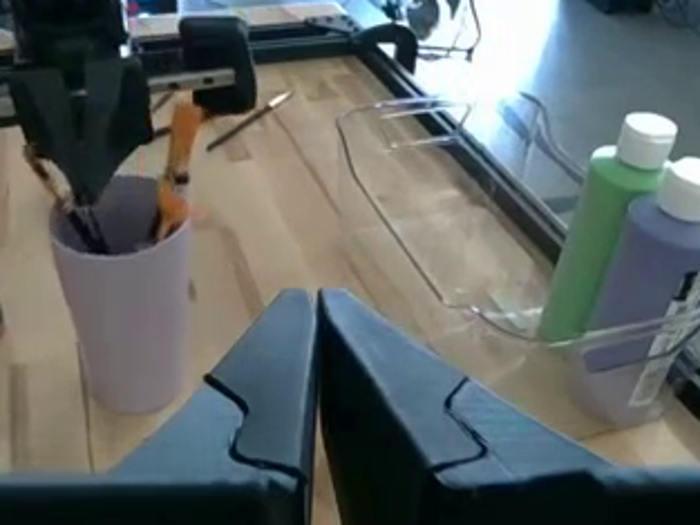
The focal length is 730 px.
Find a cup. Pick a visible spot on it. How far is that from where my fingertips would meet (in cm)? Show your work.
Where the fingertips would meet: at (328, 329), depth ≈ 10.9 cm
Cup: at (126, 287), depth ≈ 37.7 cm
Ahead = object depth - fingertip depth = 37.7 - 10.9 = 26.8 cm
Right of the fingertips ≈ -7.9 cm
Down from the fingertips ≈ 2.4 cm
Total distance = √(ahead² + right² + down²) = √(26.8² + (-7.9)² + 2.4²) = 28.0 cm
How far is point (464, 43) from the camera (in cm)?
291.1
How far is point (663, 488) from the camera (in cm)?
3.6
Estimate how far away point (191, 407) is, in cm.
6.9
